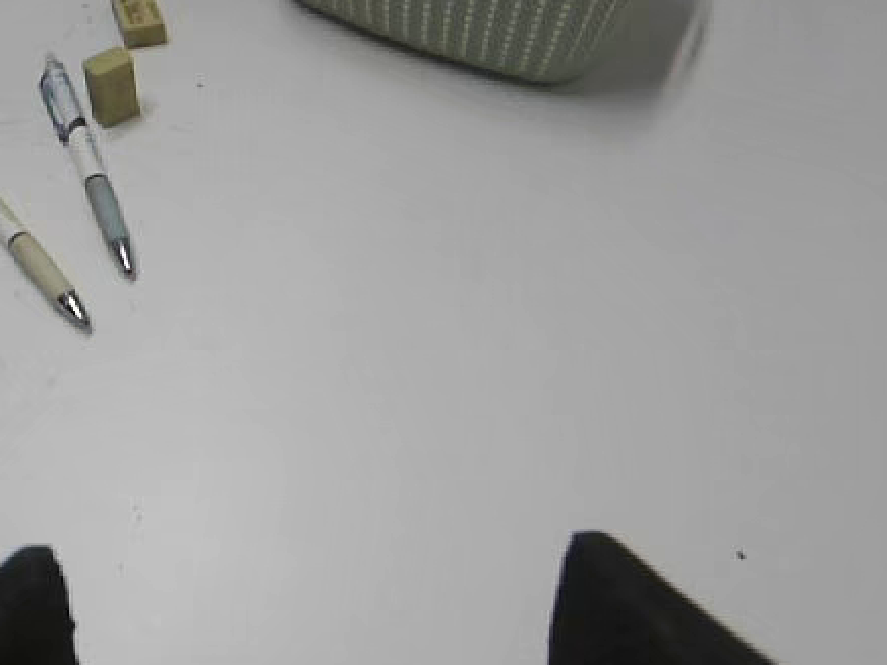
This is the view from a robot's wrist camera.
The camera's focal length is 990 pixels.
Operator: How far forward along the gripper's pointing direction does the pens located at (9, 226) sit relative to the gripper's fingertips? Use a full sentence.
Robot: In the pointing direction, the distance still to close between the jaws and the pens located at (9, 226) is 33.4 cm.
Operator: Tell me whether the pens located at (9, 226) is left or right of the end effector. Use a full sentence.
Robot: To bring the tool in line with the pens located at (9, 226), nudge it left.
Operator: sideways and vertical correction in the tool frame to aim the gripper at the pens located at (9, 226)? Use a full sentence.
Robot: Aligning the claw with the pens located at (9, 226) in the gripper frame takes 12.8 cm to the left and 3.4 cm down.
